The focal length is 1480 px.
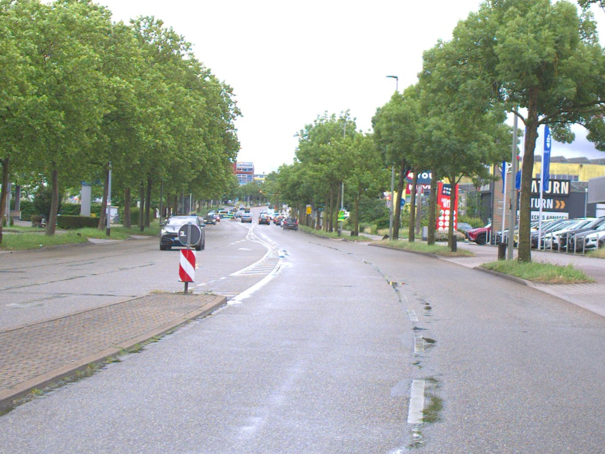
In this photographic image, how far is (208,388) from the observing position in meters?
12.9

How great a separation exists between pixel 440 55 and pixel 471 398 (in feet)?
98.4

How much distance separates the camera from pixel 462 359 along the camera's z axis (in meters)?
16.4

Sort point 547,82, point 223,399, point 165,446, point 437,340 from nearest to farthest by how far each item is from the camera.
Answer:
point 165,446 → point 223,399 → point 437,340 → point 547,82

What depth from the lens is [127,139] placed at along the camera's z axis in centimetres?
7548

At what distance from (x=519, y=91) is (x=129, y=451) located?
31754 mm

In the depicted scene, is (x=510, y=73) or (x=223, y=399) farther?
(x=510, y=73)

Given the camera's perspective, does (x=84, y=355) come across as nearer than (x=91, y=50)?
Yes

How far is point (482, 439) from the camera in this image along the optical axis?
34.1 feet

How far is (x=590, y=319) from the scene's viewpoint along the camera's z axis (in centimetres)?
2437

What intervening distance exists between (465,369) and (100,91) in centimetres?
4784

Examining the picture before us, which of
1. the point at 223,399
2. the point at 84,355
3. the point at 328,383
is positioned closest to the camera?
the point at 223,399

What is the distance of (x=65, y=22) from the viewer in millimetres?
61125

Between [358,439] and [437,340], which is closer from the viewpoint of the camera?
[358,439]

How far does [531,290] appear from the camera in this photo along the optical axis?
3313 centimetres

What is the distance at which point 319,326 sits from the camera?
68.0 feet

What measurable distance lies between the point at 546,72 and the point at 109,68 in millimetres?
24870

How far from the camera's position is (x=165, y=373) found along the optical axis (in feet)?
46.0

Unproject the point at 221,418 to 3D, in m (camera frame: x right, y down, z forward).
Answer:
(-0.61, 1.42, 11.04)

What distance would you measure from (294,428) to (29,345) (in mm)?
5875

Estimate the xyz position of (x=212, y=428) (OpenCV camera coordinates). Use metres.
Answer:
(-0.64, 1.43, 10.54)

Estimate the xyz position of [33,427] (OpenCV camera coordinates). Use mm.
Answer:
(-1903, 1404, 10413)

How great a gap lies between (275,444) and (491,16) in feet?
108
